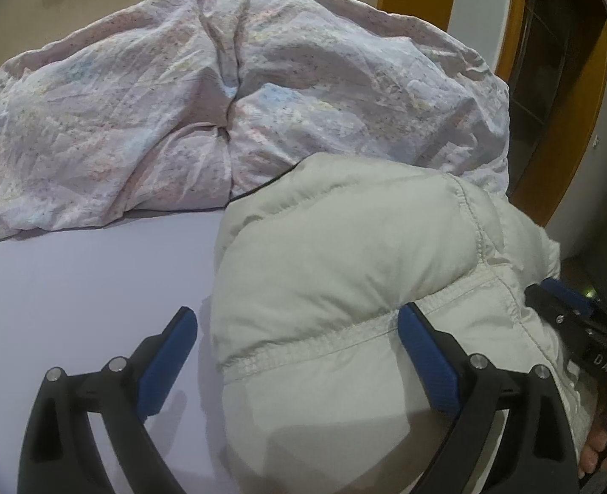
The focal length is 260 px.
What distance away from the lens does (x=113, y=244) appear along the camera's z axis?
23.4cm

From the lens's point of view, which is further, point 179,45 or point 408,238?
point 179,45

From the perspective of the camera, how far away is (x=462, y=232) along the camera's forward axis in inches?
5.07

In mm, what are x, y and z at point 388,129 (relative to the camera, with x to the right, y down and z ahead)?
(120, -162, 326)

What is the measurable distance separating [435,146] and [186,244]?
1.250ft

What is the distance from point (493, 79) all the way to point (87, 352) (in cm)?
74.5

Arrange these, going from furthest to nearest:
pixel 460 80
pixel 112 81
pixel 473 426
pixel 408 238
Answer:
1. pixel 460 80
2. pixel 112 81
3. pixel 408 238
4. pixel 473 426

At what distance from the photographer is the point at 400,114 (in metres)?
0.311

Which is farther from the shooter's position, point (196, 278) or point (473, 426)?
point (196, 278)

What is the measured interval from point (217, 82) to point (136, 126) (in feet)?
0.397

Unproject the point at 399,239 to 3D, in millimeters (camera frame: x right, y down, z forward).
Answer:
(48, -3, 124)

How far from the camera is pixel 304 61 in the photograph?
0.283m

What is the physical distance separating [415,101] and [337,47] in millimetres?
132

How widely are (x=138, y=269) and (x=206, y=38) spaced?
0.994 ft

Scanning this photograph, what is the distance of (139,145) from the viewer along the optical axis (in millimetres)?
259

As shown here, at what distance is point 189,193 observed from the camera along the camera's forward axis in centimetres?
31.1

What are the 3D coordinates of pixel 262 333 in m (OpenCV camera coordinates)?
(-0.018, 0.040, 0.115)

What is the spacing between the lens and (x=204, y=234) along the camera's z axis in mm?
287

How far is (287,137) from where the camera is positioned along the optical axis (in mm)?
308

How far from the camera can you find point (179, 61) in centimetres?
24.5

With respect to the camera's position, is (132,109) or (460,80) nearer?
(132,109)

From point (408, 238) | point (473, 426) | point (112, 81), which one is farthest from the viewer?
point (112, 81)

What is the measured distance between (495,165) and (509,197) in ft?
3.887
